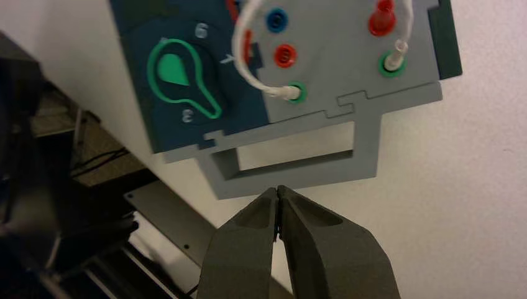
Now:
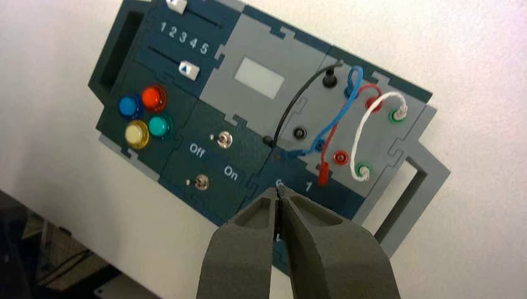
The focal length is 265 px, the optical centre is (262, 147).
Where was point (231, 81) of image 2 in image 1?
out of view
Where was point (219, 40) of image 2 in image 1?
out of view
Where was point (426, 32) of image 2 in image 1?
out of view
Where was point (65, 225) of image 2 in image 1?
[93, 110]
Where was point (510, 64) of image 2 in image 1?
out of view
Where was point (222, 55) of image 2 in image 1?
out of view
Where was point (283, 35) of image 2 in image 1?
out of view
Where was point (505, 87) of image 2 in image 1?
out of view
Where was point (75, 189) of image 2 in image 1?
[108, 64]
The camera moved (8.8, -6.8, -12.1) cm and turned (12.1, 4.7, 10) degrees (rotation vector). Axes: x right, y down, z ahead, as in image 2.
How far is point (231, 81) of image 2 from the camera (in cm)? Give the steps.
In image 1: out of view, so can't triangulate
Estimated depth ≈ 27.7 cm
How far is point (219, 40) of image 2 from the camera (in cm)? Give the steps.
In image 1: out of view, so can't triangulate
Estimated depth ≈ 27.9 cm
